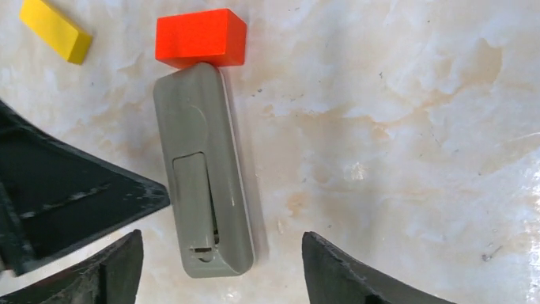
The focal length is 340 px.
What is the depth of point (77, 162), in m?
0.176
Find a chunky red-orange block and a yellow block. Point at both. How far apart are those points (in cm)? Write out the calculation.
Chunky red-orange block: at (202, 36), depth ~ 19.6 cm
Yellow block: at (64, 36), depth ~ 26.4 cm
Difference in the image plane ~ 11.8 cm
Depth difference = 26.4 - 19.6 = 6.8 cm
Distance = sqrt(difference in the image plane**2 + depth difference**2) = sqrt(11.8**2 + 6.8**2) = 13.6 cm
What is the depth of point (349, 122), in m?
0.187
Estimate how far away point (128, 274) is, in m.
0.128
